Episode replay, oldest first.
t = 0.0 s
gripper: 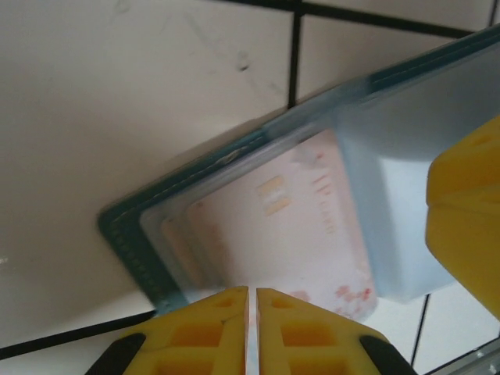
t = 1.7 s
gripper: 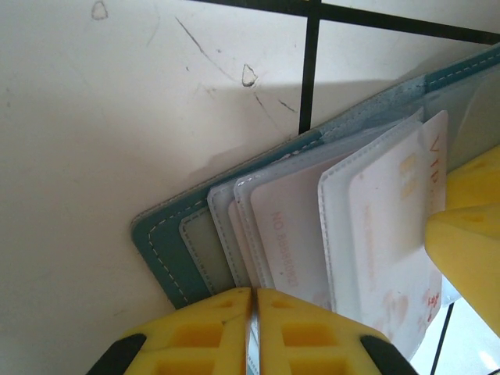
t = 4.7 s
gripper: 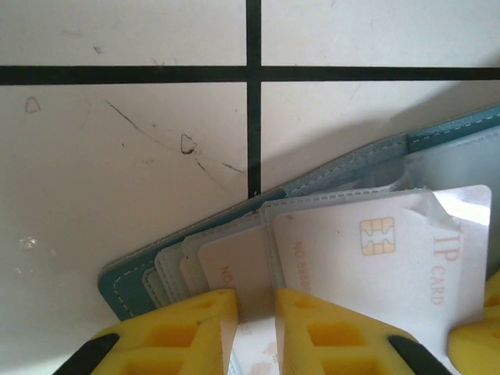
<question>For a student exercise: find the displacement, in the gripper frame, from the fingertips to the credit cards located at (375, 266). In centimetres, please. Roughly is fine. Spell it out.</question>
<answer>right by three centimetres / up by one centimetre / back by zero centimetres</answer>
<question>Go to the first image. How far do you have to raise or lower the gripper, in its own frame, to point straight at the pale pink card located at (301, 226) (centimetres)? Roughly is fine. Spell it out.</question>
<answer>up by one centimetre</answer>
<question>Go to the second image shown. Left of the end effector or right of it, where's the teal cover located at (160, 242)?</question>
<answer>left</answer>
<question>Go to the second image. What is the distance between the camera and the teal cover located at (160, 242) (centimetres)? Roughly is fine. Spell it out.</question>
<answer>eight centimetres</answer>
